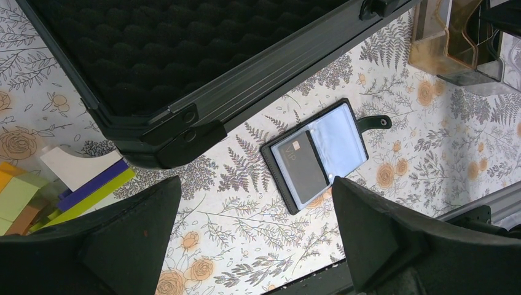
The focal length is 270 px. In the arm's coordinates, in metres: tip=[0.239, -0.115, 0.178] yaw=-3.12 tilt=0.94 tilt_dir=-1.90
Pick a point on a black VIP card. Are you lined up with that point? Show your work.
Black VIP card: at (301, 159)
Where the gripper would land, going straight down: (196, 164)
Error right in the picture ≈ 0.133 m
Error up in the picture ≈ 0.004 m
Picture right, in the arm's axes = (cos(yaw), sin(yaw)) = (cos(-3.12), sin(-3.12)) = (-1.000, -0.022)
Picture up, in the arm's axes = (-sin(yaw), cos(yaw)) = (0.022, -1.000)
Move = error right × picture right + error up × picture up = 0.133 × (-1.000, -0.022) + 0.004 × (0.022, -1.000) = (-0.133, -0.007) m
New position = tip + move = (0.239, -0.115) + (-0.133, -0.007) = (0.106, -0.122) m
Length of the move = √((-0.133)² + (-0.007)²) = 0.133 m
Lined up (within 0.02 m)? 0.133 ≥ 0.02, so no
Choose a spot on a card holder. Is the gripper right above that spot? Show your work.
Card holder: at (319, 150)
Where the gripper would land, going straight down: (196, 164)
Error right in the picture ≈ 0.163 m
Error up in the picture ≈ 0.014 m
Picture right, in the arm's axes = (cos(yaw), sin(yaw)) = (cos(-3.12), sin(-3.12)) = (-1.000, -0.022)
Picture up, in the arm's axes = (-sin(yaw), cos(yaw)) = (0.022, -1.000)
Move = error right × picture right + error up × picture up = 0.163 × (-1.000, -0.022) + 0.014 × (0.022, -1.000) = (-0.163, -0.018) m
New position = tip + move = (0.239, -0.115) + (-0.163, -0.018) = (0.076, -0.133) m
Length of the move = √((-0.163)² + (-0.018)²) = 0.164 m
Lined up (within 0.02 m)? 0.164 ≥ 0.02, so no
